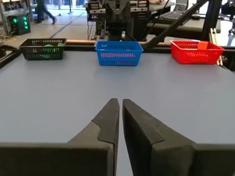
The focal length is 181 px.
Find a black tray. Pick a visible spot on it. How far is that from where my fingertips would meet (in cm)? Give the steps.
Where the fingertips would meet: pixel (120, 109), depth ~ 11.0 cm
Black tray: pixel (43, 48), depth ~ 61.2 cm
Forward = object depth - fingertip depth = 61.2 - 11.0 = 50.2 cm
Right of the fingertips ~ -21.7 cm
Down from the fingertips ~ -11.9 cm
Distance = sqrt(forward**2 + right**2 + down**2) = sqrt(50.2**2 + (-21.7)**2 + (-11.9)**2) = 56.0 cm
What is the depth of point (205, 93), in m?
0.443
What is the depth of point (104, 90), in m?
0.452
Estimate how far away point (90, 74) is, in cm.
53.4
